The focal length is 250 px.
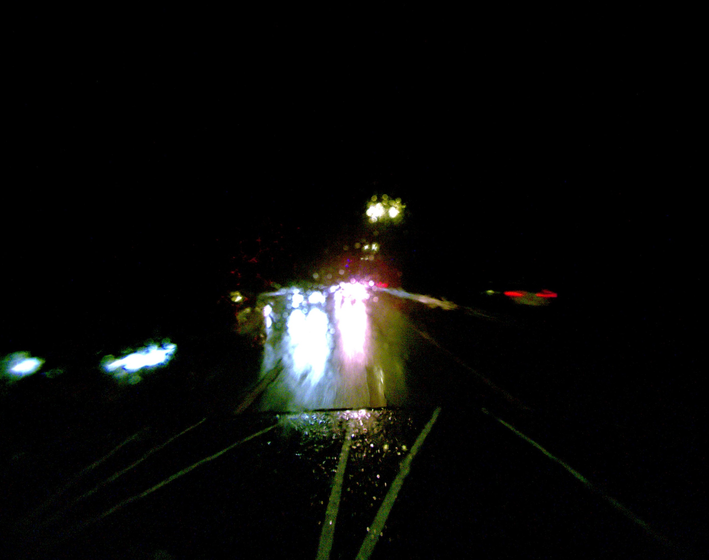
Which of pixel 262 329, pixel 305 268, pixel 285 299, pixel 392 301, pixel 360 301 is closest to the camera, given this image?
pixel 262 329

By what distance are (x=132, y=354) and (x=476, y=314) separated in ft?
24.3

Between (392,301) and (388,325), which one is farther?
(392,301)

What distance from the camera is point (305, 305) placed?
53.7ft

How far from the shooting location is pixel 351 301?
22629 mm

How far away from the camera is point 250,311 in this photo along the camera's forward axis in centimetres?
615

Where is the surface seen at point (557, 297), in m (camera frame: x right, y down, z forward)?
(7.23, 0.53, 8.95)

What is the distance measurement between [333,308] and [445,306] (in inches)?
341

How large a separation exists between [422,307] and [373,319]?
330 centimetres

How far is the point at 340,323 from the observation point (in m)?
10.4

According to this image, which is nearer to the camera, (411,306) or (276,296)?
(411,306)

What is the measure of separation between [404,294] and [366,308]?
501 cm

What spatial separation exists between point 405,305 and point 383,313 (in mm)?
3084

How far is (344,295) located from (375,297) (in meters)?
4.19

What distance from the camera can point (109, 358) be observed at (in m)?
3.11

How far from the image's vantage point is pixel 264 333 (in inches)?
257

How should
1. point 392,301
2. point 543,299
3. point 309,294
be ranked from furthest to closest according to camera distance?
point 392,301, point 309,294, point 543,299

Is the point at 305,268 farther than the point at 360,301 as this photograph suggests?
Yes

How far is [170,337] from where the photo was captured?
3784 mm

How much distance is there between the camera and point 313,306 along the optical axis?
16326mm

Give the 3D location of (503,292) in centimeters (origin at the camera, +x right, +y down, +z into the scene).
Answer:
(651, 42, 1099)

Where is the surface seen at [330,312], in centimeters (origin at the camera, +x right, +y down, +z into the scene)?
(-144, 171, 1434)

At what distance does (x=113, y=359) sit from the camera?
294cm
